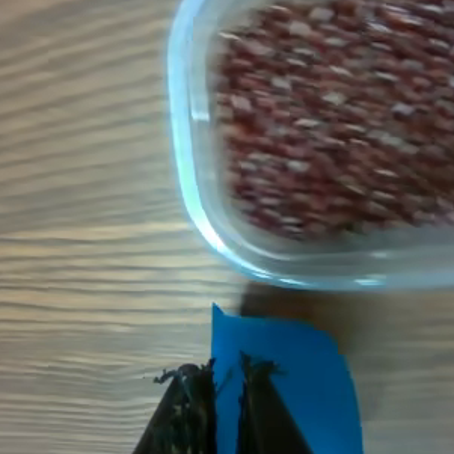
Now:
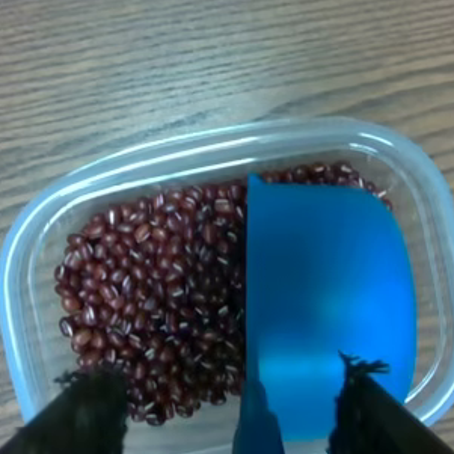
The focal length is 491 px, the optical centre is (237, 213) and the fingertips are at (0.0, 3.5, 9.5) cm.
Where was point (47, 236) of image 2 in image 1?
[221, 13]
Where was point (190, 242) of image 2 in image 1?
[361, 52]
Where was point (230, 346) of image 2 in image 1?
[387, 173]
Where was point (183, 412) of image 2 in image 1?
[330, 229]
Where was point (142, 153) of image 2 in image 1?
out of view
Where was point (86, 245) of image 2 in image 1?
[254, 39]
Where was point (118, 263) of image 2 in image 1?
[280, 65]
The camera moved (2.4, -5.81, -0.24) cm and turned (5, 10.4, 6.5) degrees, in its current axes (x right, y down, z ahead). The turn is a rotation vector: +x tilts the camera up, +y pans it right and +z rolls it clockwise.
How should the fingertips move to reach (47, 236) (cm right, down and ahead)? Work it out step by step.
Match in image 1: (221, 13)
Lens distortion: small
Corrected for the turn = (221, 13) rotated by (-5, -10.4, -6.5) degrees = (112, 65)
Disparity in y = 65 - 236 = -171 px
Pixels from centre = 65 - 213 = -148 px
Depth = (focal length * move down - pixels from centre * move ahead) / disparity = (491 * (-5.81) - (-148) * (-0.24)) / (-171) = (-2852.71 - 35.52) / (-171) = -2888.23 / (-171) = 16.9 cm
Right of the camera = (x - centre x) * depth / focal length = (47 - 237) * 16.9 / 491 = -6.5 cm
Down from the camera = (y - centre y) * depth / focal length = (236 - 213) * 16.9 / 491 = 0.8 cm
From the fingertips = (right, down, depth) - fingertips = (-6.5, 0.8, 16.9) - (0.0, 3.5, 9.5) = (-6.5, -2.7, 7.4) cm
Between the fingers? no
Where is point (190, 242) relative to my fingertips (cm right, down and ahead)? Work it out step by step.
Match in image 1: (361, 52)
Lens distortion: small
Corrected for the turn = (361, 52) rotated by (-5, -10.4, -6.5) degrees = (252, 94)
Disparity in y = 94 - 242 = -148 px
Pixels from centre = 94 - 213 = -119 px
Depth = (focal length * move down - pixels from centre * move ahead) / disparity = (491 * (-5.81) - (-119) * (-0.24)) / (-148) = (-2852.71 - 28.56) / (-148) = -2881.27 / (-148) = 19.5 cm
Right of the camera = (x - centre x) * depth / focal length = (190 - 237) * 19.5 / 491 = -1.9 cm
Down from the camera = (y - centre y) * depth / focal length = (242 - 213) * 19.5 / 491 = 1.2 cm
From the fingertips = (right, down, depth) - fingertips = (-1.9, 1.2, 19.5) - (0.0, 3.5, 9.5) = (-1.9, -2.3, 10.0) cm
Between the fingers? no
